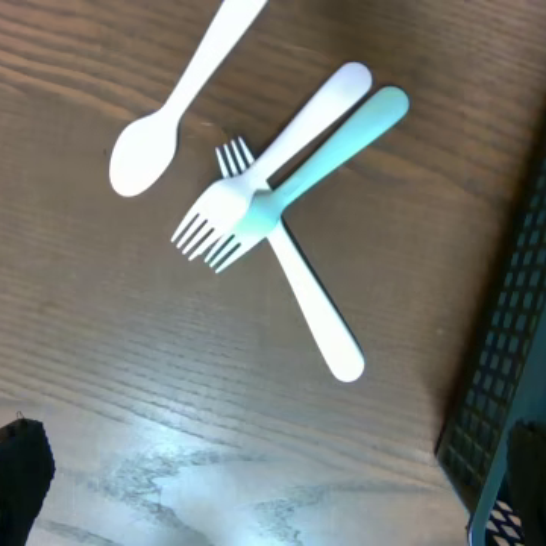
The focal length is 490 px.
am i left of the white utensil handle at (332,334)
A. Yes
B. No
A
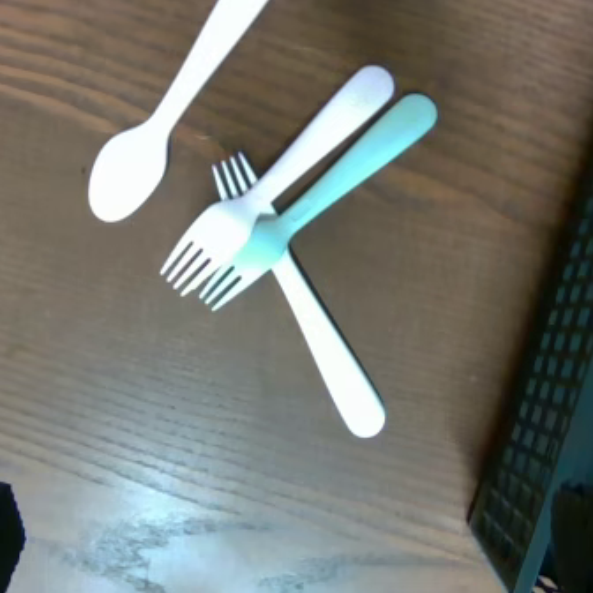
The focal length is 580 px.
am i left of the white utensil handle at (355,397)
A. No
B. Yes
B
